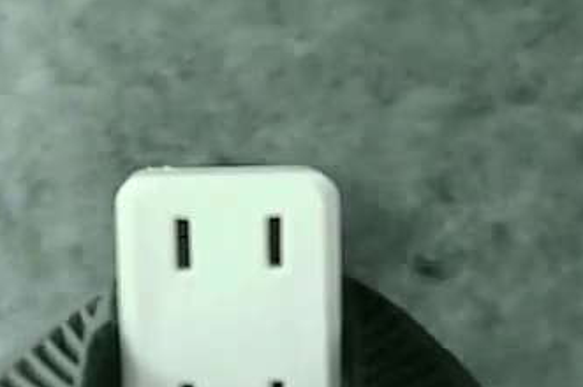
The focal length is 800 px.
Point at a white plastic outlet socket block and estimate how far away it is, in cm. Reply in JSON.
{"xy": [228, 250], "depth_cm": 10.0}
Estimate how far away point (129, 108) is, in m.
0.108
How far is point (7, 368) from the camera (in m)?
0.100
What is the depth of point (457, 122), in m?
0.108
